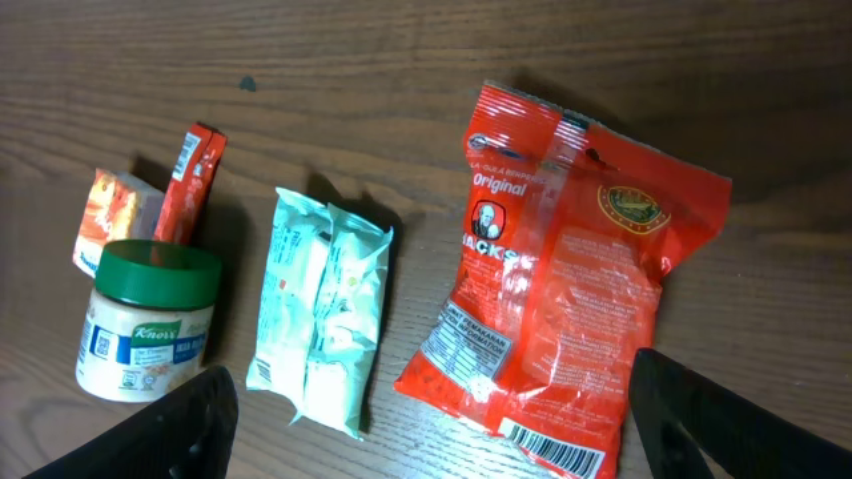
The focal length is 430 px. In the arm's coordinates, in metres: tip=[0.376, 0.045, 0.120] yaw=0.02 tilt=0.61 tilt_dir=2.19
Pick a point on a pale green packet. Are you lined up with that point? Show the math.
Pale green packet: pixel (321, 379)
Going straight down, the gripper lands at: (506, 333)
Gap right in the picture ≈ -0.103 m
Gap up in the picture ≈ -0.033 m
Picture right, in the arm's axes = (cos(yaw), sin(yaw)) = (cos(0.02), sin(0.02)) = (1.000, 0.020)
Picture up, in the arm's axes = (-sin(yaw), cos(yaw)) = (-0.020, 1.000)
Move = gap right × picture right + gap up × picture up = -0.103 × (1.000, 0.020) + (-0.033) × (-0.020, 1.000) = (-0.102, -0.035) m
Goal = tip + move = (0.376, 0.045) + (-0.102, -0.035) = (0.274, 0.010) m
Distance to move = √((-0.102)² + (-0.035)²) = 0.108 m
Lined up (within 0.02 m)? 0.108 ≥ 0.02, so no
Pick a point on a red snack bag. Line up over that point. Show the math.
Red snack bag: pixel (593, 212)
Going straight down, the gripper lands at: (506, 333)
Gap right in the picture ≈ 0.036 m
Gap up in the picture ≈ 0.050 m
Picture right, in the arm's axes = (cos(yaw), sin(yaw)) = (cos(0.02), sin(0.02)) = (1.000, 0.020)
Picture up, in the arm's axes = (-sin(yaw), cos(yaw)) = (-0.020, 1.000)
Move = gap right × picture right + gap up × picture up = 0.036 × (1.000, 0.020) + 0.050 × (-0.020, 1.000) = (0.035, 0.051) m
Goal = tip + move = (0.376, 0.045) + (0.035, 0.051) = (0.411, 0.096) m
Distance to move = √(0.035² + 0.051²) = 0.062 m
Lined up already (within 0.02 m)? 0.062 ≥ 0.02, so no
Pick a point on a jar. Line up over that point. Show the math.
Jar: pixel (149, 313)
Going straight down, the gripper lands at: (506, 333)
Gap right in the picture ≈ -0.195 m
Gap up in the picture ≈ 0.002 m
Picture right, in the arm's axes = (cos(yaw), sin(yaw)) = (cos(0.02), sin(0.02)) = (1.000, 0.020)
Picture up, in the arm's axes = (-sin(yaw), cos(yaw)) = (-0.020, 1.000)
Move = gap right × picture right + gap up × picture up = -0.195 × (1.000, 0.020) + 0.002 × (-0.020, 1.000) = (-0.195, -0.002) m
Goal = tip + move = (0.376, 0.045) + (-0.195, -0.002) = (0.181, 0.043) m
Distance to move = √((-0.195)² + (-0.002)²) = 0.195 m
Lined up already (within 0.02 m)? 0.195 ≥ 0.02, so no
